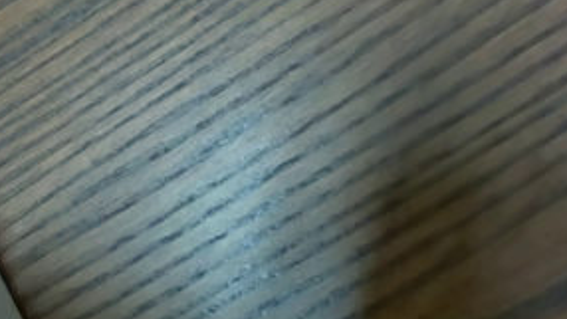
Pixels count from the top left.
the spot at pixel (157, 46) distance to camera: 0.123 meters
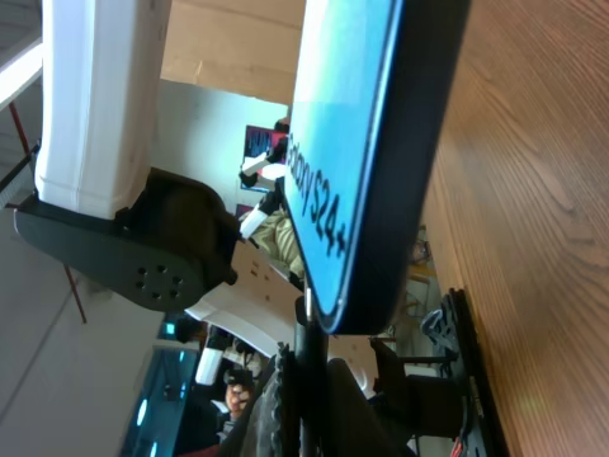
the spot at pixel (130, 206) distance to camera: 0.282 meters
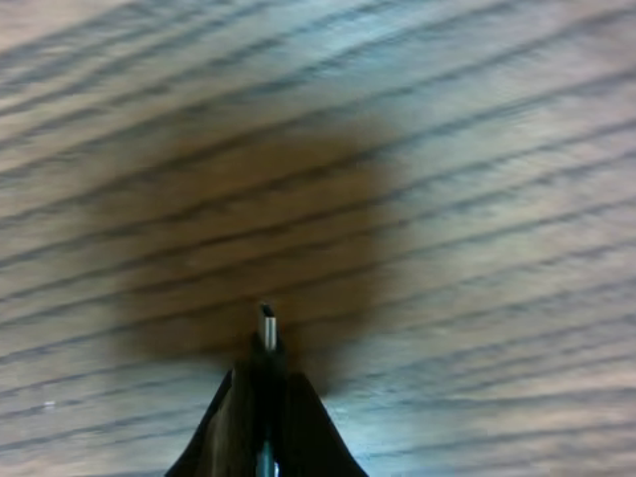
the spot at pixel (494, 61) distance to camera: 0.089 meters
